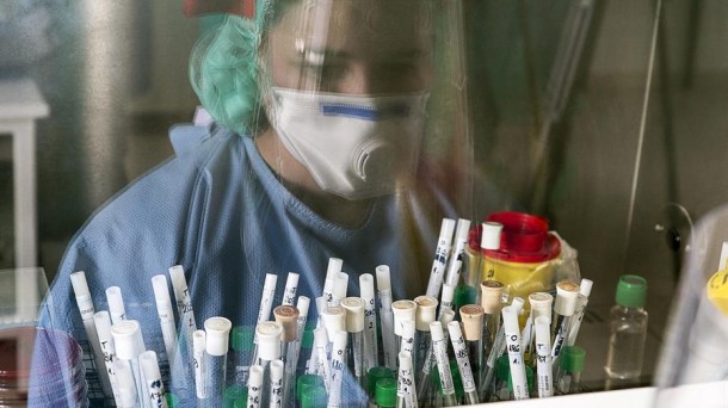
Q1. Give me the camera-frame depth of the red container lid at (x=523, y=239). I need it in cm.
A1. 112.4 centimetres

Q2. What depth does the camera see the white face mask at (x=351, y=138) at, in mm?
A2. 1003 millimetres

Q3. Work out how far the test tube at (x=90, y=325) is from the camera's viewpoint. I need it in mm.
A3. 996 millimetres

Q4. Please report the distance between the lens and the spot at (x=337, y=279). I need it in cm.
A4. 104.2 centimetres

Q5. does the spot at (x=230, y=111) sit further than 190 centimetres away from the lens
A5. No

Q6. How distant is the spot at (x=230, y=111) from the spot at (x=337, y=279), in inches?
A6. 6.8 inches

